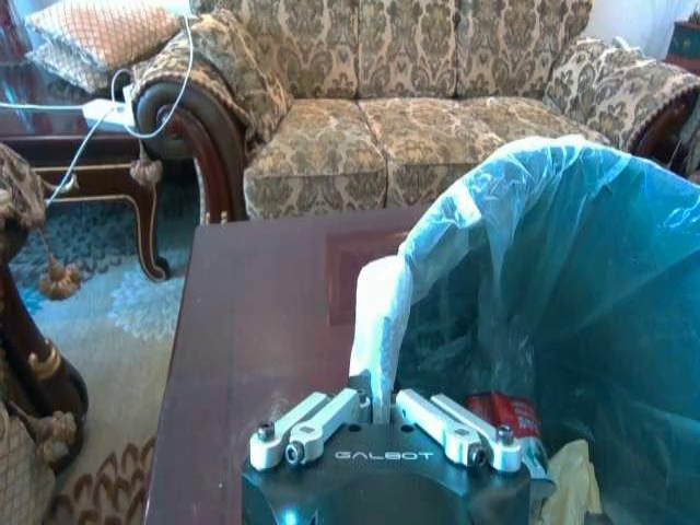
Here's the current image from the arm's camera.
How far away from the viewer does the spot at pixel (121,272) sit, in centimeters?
About 146.1 cm
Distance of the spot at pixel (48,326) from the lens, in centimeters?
About 128.7 cm
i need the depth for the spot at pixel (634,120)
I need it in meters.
About 1.493 m
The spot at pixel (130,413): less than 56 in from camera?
Yes
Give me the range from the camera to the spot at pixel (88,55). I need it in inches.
About 50.1 in
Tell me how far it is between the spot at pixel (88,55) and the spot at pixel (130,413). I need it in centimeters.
About 97.5 cm
